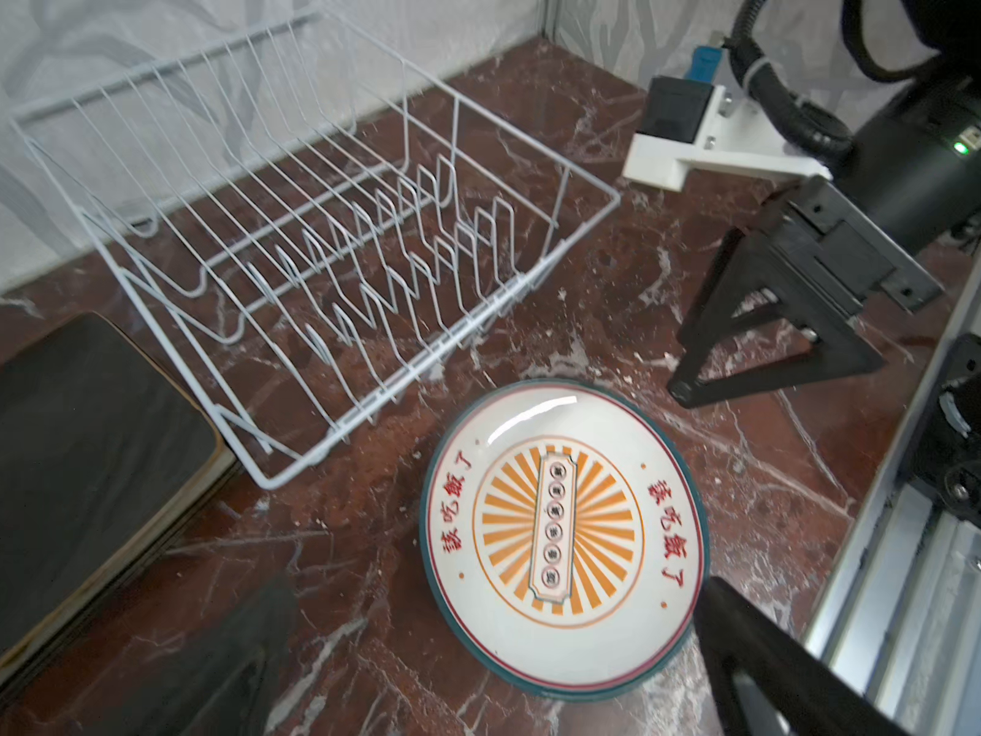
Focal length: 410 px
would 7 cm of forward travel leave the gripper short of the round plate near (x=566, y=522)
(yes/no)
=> yes
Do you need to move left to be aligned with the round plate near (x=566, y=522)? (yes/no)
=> no
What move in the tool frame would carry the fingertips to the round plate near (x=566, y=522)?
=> 5.9 cm to the right / 15.4 cm down / 17.0 cm forward
